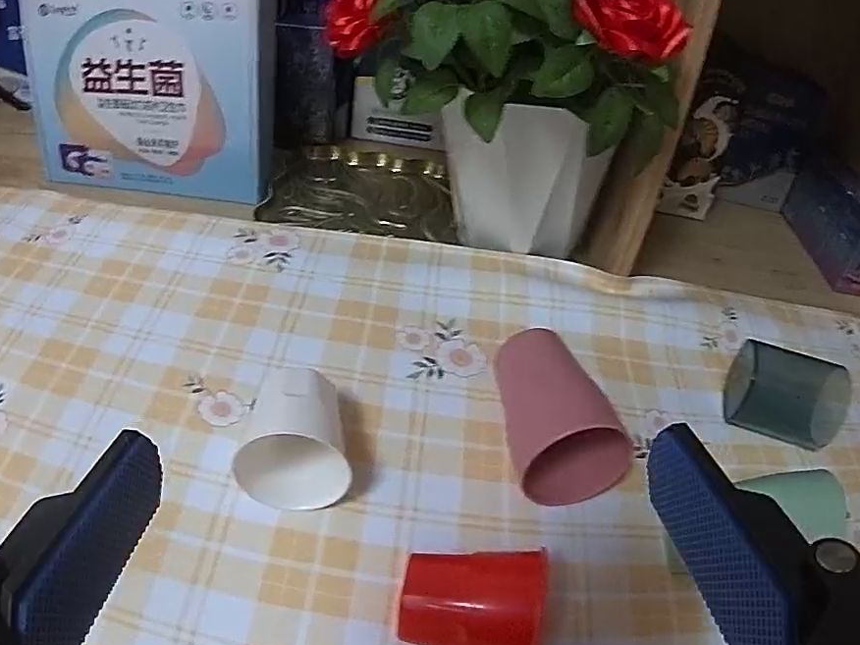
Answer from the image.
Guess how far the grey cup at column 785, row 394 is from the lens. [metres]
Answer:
approximately 0.371 m
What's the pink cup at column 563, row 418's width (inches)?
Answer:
approximately 2.5 in
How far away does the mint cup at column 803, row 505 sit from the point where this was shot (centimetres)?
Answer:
approximately 27.3 cm
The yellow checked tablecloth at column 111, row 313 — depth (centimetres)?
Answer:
approximately 43.0 cm
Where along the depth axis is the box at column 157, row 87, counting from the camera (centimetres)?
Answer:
approximately 54.8 cm
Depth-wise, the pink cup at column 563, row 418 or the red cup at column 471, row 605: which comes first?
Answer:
the red cup
